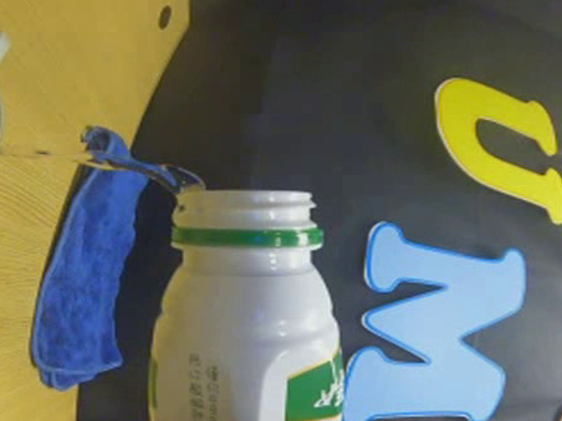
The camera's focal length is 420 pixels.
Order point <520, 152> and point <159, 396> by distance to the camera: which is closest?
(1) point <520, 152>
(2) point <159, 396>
(2)
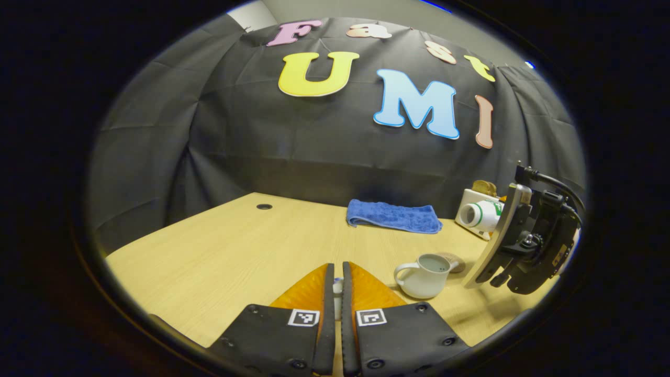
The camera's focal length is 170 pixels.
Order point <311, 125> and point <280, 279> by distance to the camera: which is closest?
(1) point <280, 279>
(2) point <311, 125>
(1)
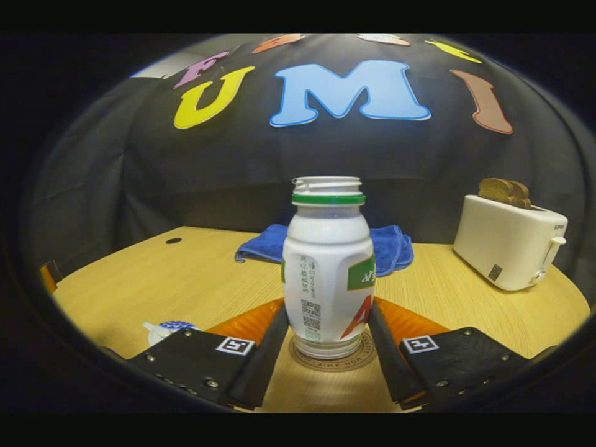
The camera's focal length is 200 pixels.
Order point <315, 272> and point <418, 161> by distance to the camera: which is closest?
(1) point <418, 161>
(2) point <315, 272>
(2)
